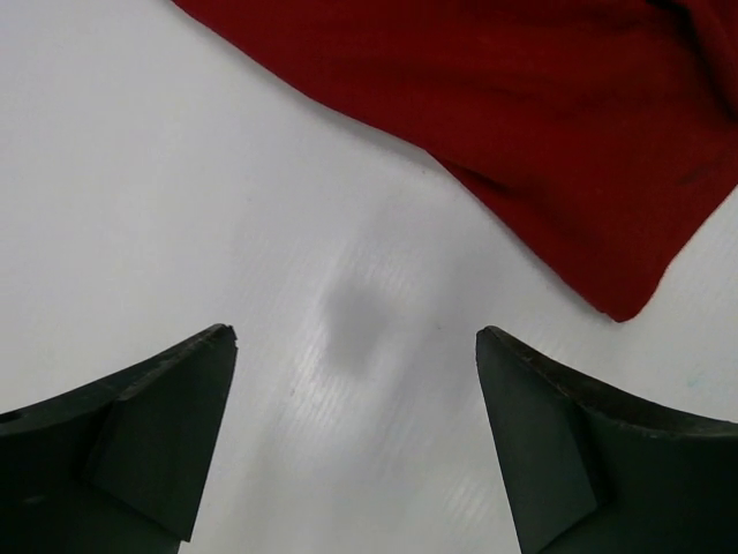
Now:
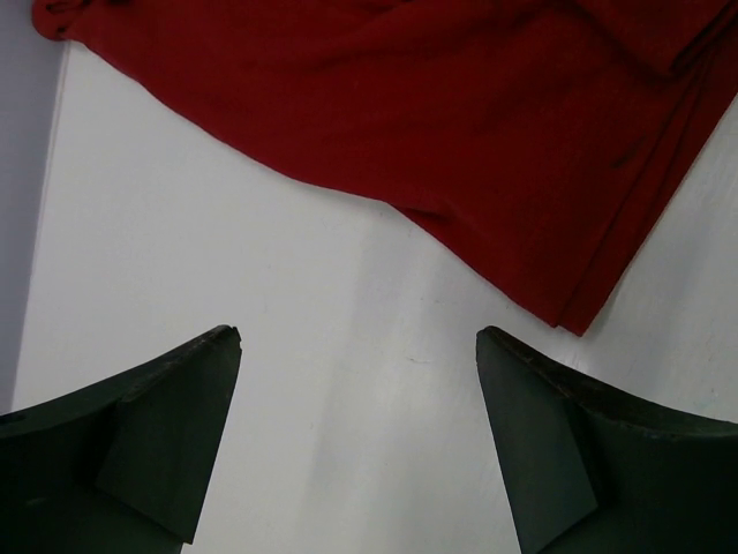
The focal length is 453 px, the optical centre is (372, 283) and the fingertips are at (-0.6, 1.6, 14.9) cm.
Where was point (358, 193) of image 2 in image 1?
[404, 137]
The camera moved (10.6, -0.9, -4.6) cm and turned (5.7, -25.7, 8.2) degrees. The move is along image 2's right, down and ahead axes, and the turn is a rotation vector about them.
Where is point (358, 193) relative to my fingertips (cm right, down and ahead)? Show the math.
Match in image 1: (404, 137)
Lens distortion: small
Corrected for the turn = (404, 137) rotated by (-5.7, 25.7, -8.2) degrees = (604, 151)
Disparity in x = 604 - 358 = 246 px
Pixels from centre = 604 - 372 = 232 px
Depth = (focal length * move right - pixels from centre * move ahead) / disparity = (453 * 10.6 - 232 * (-4.6)) / 246 = (4801.8 - (-1067.2)) / 246 = 5869 / 246 = 23.9 cm
Right of the camera = (x - centre x) * depth / focal length = (358 - 372) * 23.9 / 453 = -0.7 cm
Down from the camera = (y - centre y) * depth / focal length = (193 - 283) * 23.9 / 453 = -4.7 cm
From the fingertips = (right, down, depth) - fingertips = (-0.7, -4.7, 23.9) - (-0.6, 1.6, 14.9) = (-0.1, -6.3, 9.0) cm
Would the fingertips close on that exact spot? no
